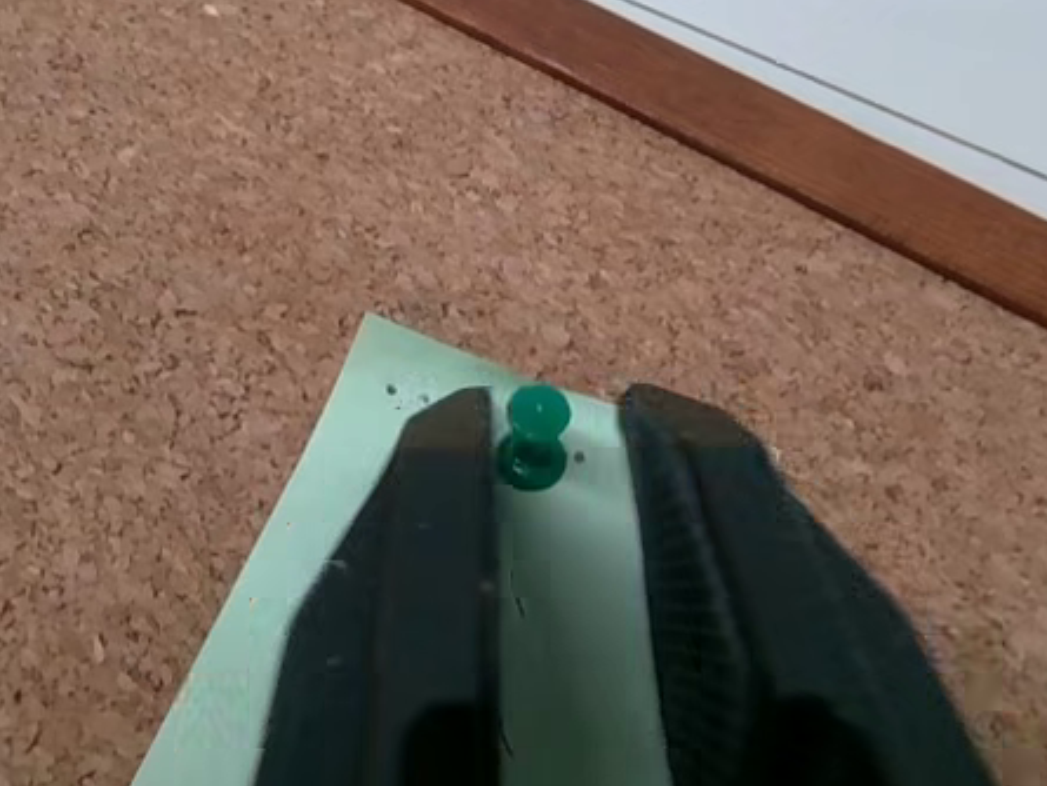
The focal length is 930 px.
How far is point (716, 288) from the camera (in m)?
0.12
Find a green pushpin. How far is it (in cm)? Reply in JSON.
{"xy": [539, 431], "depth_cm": 9.9}
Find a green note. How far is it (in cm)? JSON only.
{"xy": [579, 676], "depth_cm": 9.2}
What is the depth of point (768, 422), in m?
0.11
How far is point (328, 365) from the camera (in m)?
0.11
